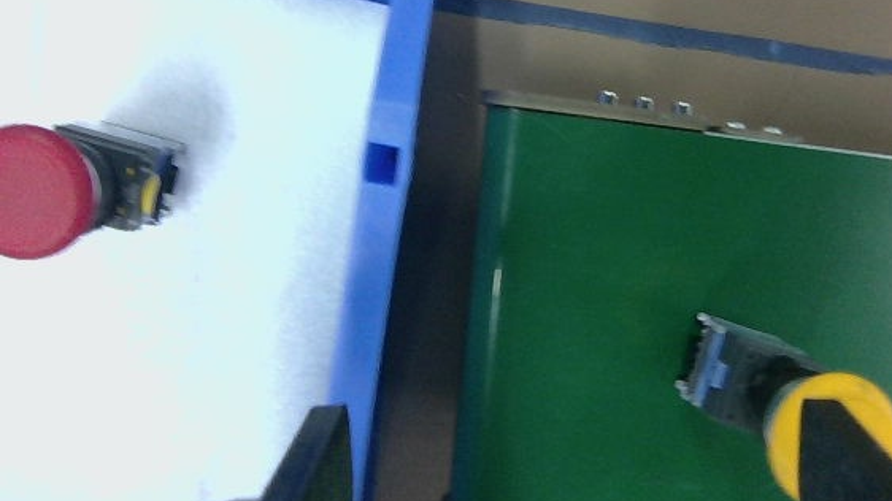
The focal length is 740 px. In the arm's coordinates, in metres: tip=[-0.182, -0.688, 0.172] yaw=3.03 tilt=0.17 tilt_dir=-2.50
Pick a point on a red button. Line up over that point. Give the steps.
Red button: pixel (48, 187)
Where the gripper would land: (513, 320)
Gap right in the picture: about -0.135 m
Gap up in the picture: about 0.053 m
Picture right, in the arm's axes = (cos(yaw), sin(yaw)) = (cos(3.03), sin(3.03)) = (-0.994, 0.111)
Picture up, in the arm's axes = (-sin(yaw), cos(yaw)) = (-0.111, -0.994)
Move = gap right * picture right + gap up * picture up = -0.135 * (-0.994, 0.111) + 0.053 * (-0.111, -0.994) = (0.128, -0.068) m
Target = tip + move = (-0.182, -0.688) + (0.128, -0.068) = (-0.054, -0.756) m
Length of the move = sqrt(0.128^2 + (-0.068)^2) = 0.145 m
Already lined up (within 0.02 m)? 0.145 >= 0.02, so no
